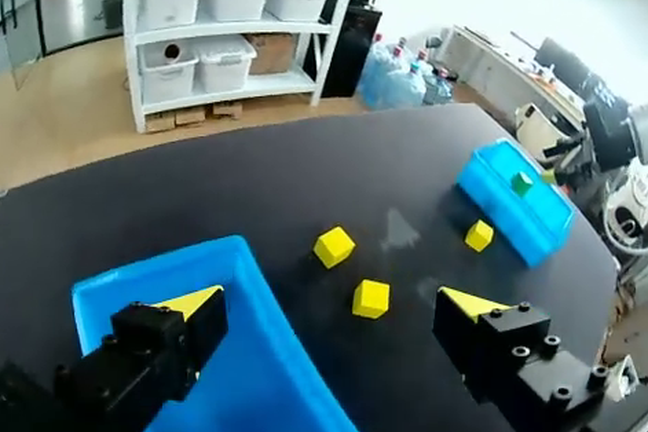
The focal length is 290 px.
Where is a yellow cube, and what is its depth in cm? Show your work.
Pixel: (333, 248)
Edges: (320, 257), (348, 235)
Apparent size = √((348 − 320)² + (257 − 235)²) = 36 px
Physical size ≈ 4.0 cm
Depth = focal length × physical size / apparent size = 290 × 4.0 / 36 = 32.2 cm
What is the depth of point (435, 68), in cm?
187.0
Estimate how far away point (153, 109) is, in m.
1.27
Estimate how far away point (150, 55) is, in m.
1.11
